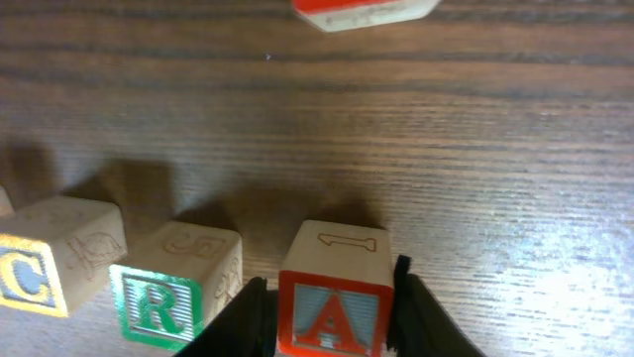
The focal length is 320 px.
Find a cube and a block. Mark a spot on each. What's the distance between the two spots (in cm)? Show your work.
Cube: at (176, 277), depth: about 9.3 cm
Block: at (335, 273), depth: about 8.3 cm
Offset across the image: about 4.6 cm
Depth offset = 9.3 - 8.3 = 1.0 cm
Distance = sqrt(offset across the image^2 + depth offset^2) = sqrt(4.6^2 + 1.0^2) = 4.7 cm
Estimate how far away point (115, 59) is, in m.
0.107
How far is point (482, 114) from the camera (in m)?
0.092
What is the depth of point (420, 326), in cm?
6.3
